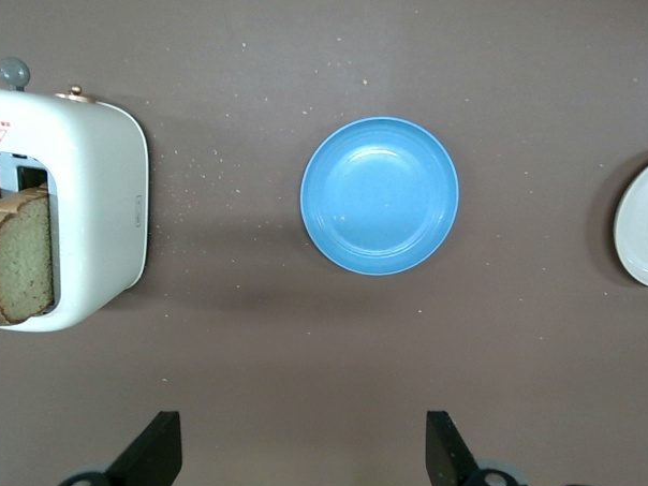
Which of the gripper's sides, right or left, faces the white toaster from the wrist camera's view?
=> Left.
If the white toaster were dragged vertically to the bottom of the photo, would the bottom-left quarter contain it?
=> Yes.
